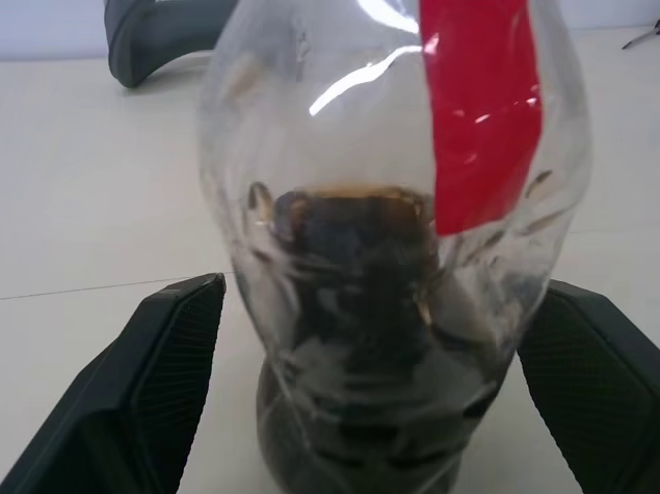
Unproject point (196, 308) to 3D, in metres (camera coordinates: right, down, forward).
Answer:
(-0.026, 0.012, 0.081)

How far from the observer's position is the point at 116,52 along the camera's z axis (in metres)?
0.337

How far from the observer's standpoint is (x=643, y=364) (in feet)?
0.202

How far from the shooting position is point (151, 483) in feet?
0.201

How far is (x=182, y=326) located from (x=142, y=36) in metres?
0.357

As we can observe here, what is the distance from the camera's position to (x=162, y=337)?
0.066 metres

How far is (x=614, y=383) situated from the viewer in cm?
6.4

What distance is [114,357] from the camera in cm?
6.3

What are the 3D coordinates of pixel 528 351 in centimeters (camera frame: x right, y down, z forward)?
(4.2, 2.2, 8.7)

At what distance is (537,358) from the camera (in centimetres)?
8.4

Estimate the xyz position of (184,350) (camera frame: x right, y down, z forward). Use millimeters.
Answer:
(-26, 18, 73)

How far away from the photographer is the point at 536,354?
0.277 feet

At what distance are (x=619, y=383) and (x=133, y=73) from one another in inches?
15.72

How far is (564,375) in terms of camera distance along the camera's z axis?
0.075 meters
